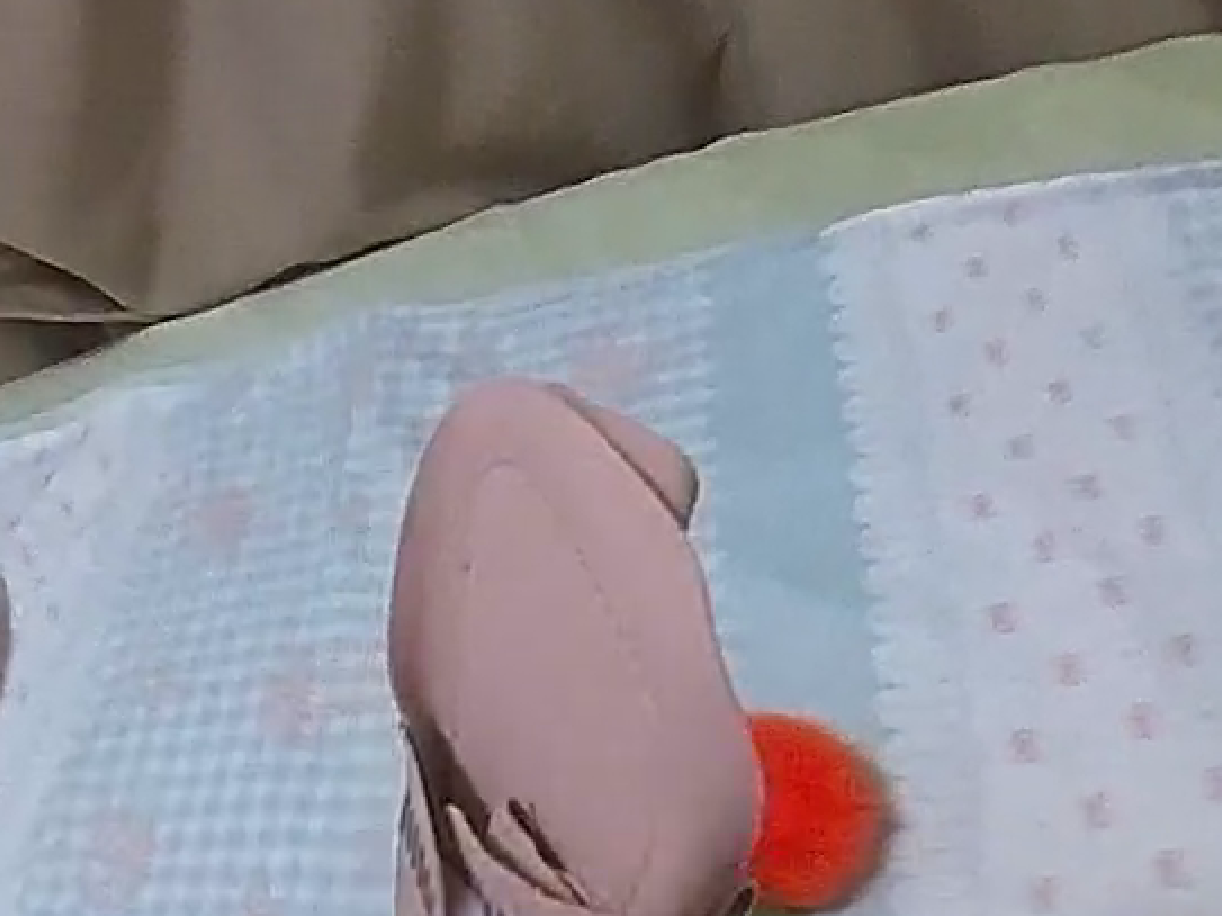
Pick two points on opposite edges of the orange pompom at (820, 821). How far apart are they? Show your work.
True size ~ 6.7 cm
Endpoints: (819, 720), (822, 913)
Size in pixels = sqrt((822 - 819)**2 + (913 - 720)**2) = 193 px
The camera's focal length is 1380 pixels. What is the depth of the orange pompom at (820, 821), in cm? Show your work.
Depth = focal length * true size / size in pixels = 1380 * 6.7 / 193 = 47.9 cm
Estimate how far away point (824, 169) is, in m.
0.718
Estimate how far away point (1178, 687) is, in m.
0.456
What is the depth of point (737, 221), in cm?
71.9
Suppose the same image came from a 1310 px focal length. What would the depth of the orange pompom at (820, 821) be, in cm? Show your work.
Depth = focal length * true size / size in pixels = 1310 * 6.7 / 193 = 45.5 cm
